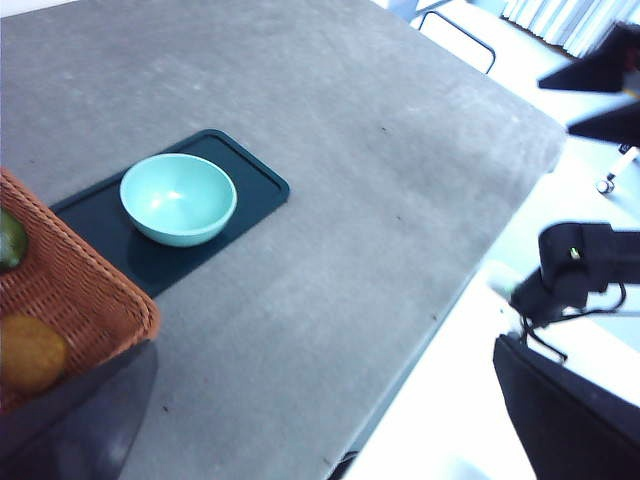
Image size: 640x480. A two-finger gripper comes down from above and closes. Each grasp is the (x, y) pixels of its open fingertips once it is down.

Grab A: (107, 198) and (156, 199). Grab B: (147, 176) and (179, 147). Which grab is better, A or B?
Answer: A

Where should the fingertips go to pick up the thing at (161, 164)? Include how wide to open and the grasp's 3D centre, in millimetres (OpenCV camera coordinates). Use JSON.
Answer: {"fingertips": [[196, 211], [248, 206]], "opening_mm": 63, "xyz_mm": [-126, -38, 549]}

